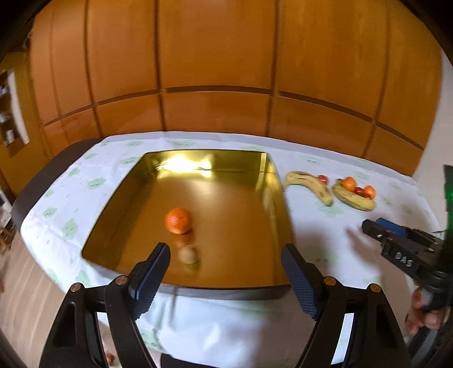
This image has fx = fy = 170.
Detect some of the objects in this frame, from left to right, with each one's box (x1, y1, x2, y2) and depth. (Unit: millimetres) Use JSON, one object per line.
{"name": "gold metal tray", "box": [82, 150, 292, 300], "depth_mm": 320}
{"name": "orange fruit", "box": [165, 207, 192, 234], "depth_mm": 239}
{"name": "beige round object", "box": [178, 246, 198, 264], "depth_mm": 210}
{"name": "yellow banana", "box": [285, 171, 334, 206], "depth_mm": 326}
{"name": "yellow banana", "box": [332, 180, 375, 211], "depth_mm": 300}
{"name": "orange fruit", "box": [341, 177, 357, 192], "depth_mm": 335}
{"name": "orange fruit", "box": [363, 185, 376, 199], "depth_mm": 326}

